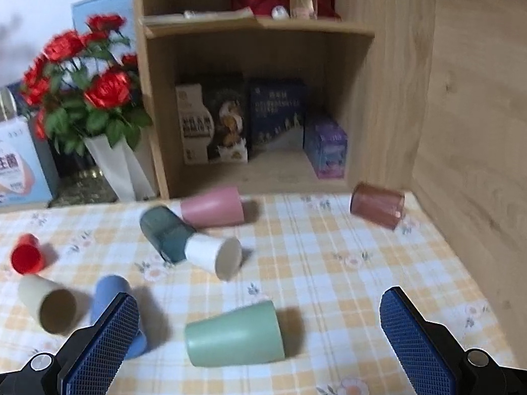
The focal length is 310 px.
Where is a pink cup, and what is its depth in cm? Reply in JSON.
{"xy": [218, 207], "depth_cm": 53.4}
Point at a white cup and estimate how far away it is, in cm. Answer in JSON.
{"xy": [215, 255], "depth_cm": 42.8}
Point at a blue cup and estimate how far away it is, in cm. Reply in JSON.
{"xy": [109, 287], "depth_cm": 37.1}
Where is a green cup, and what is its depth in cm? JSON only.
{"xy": [246, 335], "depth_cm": 31.5}
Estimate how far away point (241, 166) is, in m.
0.82
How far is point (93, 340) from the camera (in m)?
0.08
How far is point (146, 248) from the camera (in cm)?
52.4
